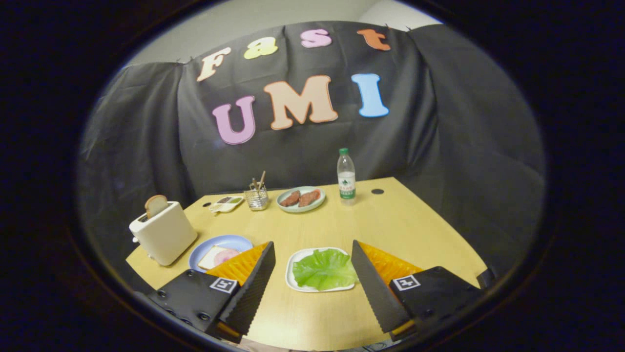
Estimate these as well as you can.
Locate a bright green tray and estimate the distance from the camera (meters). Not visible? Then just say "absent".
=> absent
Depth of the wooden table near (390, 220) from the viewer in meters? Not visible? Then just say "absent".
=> 0.457 m.
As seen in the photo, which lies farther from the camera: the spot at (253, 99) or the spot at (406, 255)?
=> The spot at (253, 99).
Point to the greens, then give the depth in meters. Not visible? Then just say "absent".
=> (324, 269), 0.304 m
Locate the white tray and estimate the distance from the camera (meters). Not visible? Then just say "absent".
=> (289, 274), 0.300 m
